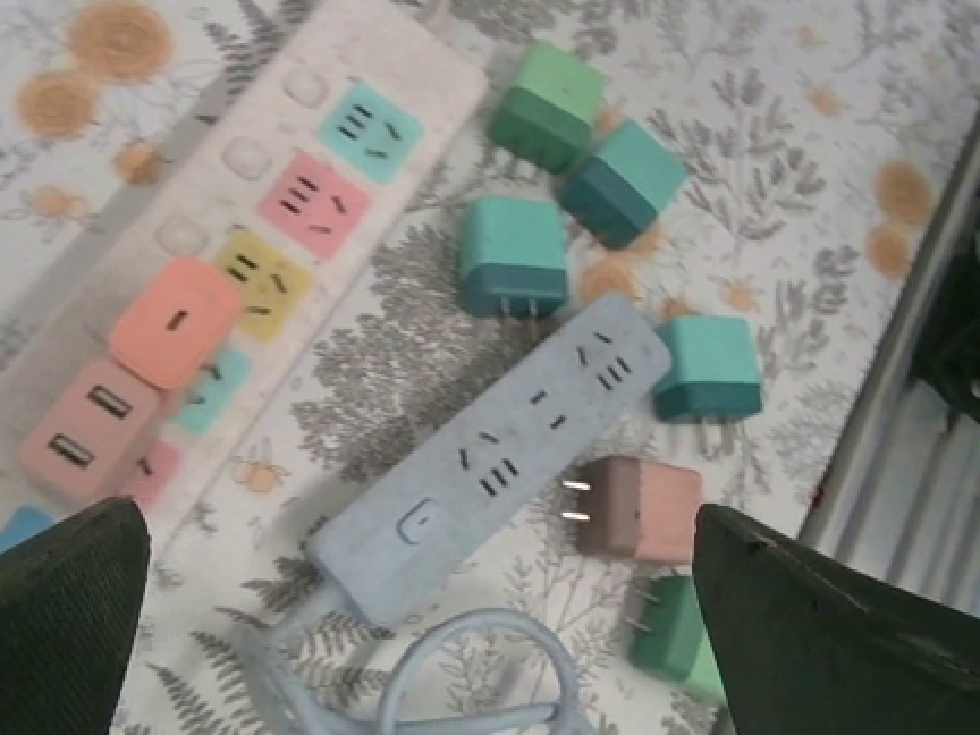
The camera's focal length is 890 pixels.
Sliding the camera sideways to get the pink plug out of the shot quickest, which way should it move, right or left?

right

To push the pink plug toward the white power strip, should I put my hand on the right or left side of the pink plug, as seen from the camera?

left

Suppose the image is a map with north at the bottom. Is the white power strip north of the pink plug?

no

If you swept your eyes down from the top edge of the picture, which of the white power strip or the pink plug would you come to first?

the white power strip

